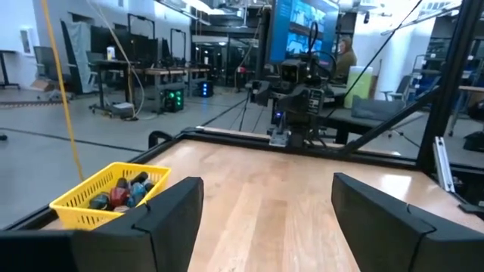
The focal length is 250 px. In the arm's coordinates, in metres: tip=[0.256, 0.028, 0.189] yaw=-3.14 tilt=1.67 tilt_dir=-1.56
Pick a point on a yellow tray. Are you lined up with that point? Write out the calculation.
Yellow tray: pixel (79, 217)
Where the gripper would land if lowered vertically: below the picture
Error right in the picture ≈ -0.216 m
Error up in the picture ≈ 0.177 m
Picture right, in the arm's axes = (cos(yaw), sin(yaw)) = (cos(-3.14), sin(-3.14)) = (-1.000, -0.002)
Picture up, in the arm's axes = (-sin(yaw), cos(yaw)) = (0.002, -1.000)
Move = error right × picture right + error up × picture up = -0.216 × (-1.000, -0.002) + 0.177 × (0.002, -1.000) = (0.216, -0.177) m
Target = tip + move = (0.256, 0.028) + (0.216, -0.177) = (0.472, -0.149) m
Distance to move = √(0.216² + (-0.177)²) = 0.279 m
Lined up (within 0.02 m)? 0.279 ≥ 0.02, so no
